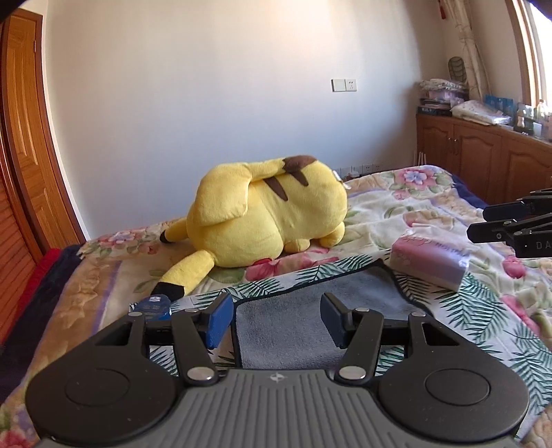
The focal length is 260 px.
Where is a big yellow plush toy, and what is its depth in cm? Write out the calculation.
Position in the image: (250, 212)
Endpoints: (222, 164), (255, 261)
Size in the image = √((255 - 222)² + (261 - 164)²) = 102 px
Actual size ≈ 22.8 cm
Distance = focal length × actual size / size in the image = 260 × 22.8 / 102 = 58.1 cm
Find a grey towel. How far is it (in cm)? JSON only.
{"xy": [278, 332], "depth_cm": 36.8}
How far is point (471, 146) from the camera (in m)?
1.121
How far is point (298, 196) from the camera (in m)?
0.567
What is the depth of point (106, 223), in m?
1.483
